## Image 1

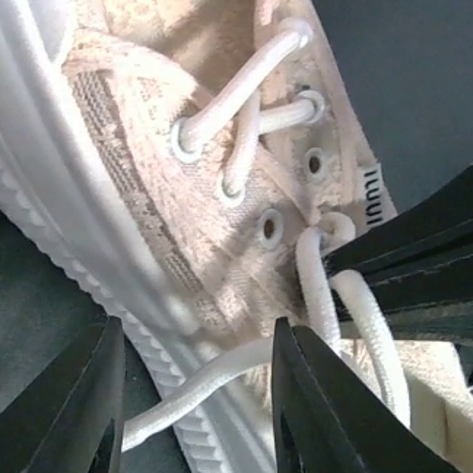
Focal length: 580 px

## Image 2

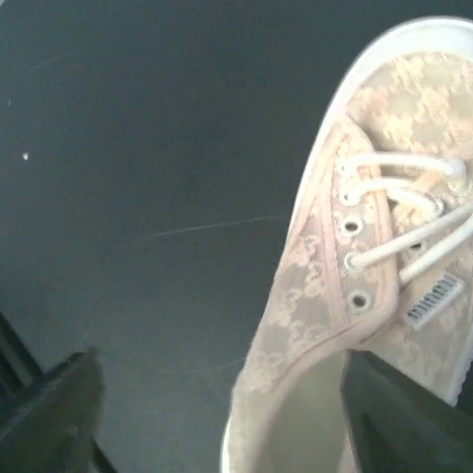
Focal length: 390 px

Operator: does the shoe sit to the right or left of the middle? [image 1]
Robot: left
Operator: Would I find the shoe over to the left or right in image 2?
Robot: right
